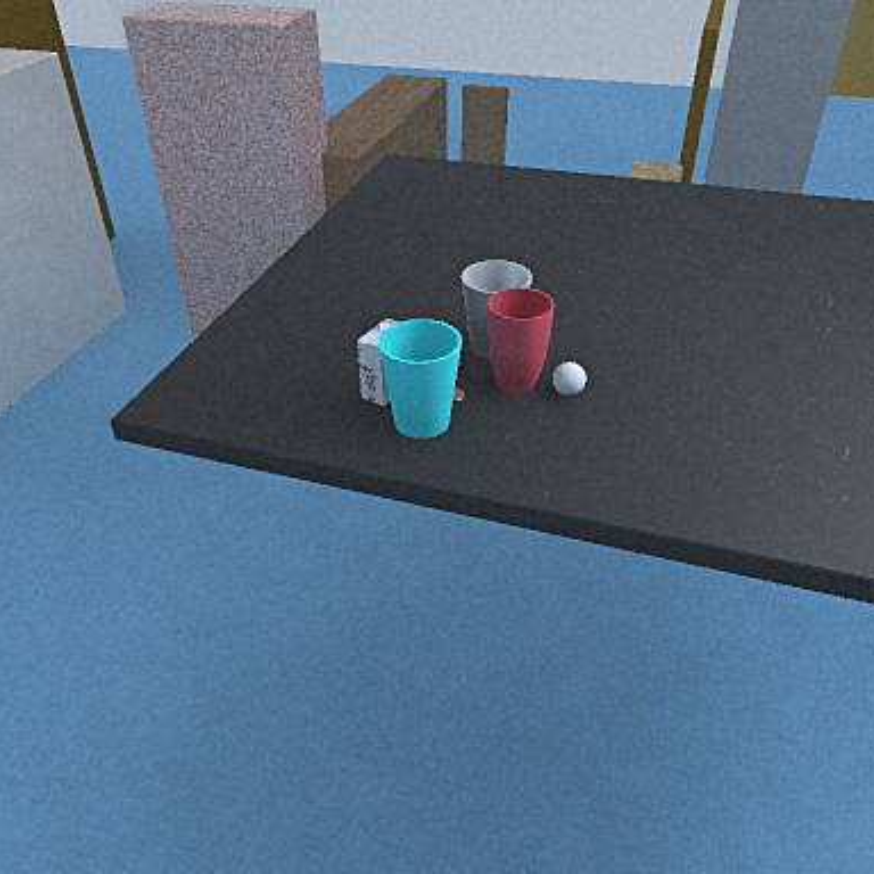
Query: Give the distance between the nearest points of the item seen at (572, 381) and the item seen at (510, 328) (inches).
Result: 0.6in
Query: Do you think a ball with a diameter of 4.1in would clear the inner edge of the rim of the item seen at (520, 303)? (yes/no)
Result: no
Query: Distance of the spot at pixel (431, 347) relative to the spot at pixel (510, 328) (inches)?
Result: 3.4in
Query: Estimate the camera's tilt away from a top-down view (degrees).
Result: 52°
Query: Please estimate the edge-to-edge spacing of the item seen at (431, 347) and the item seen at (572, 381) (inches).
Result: 4.7in
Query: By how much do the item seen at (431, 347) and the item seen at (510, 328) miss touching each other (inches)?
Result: 2.0in
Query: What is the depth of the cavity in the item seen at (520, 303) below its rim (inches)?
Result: 3.7in
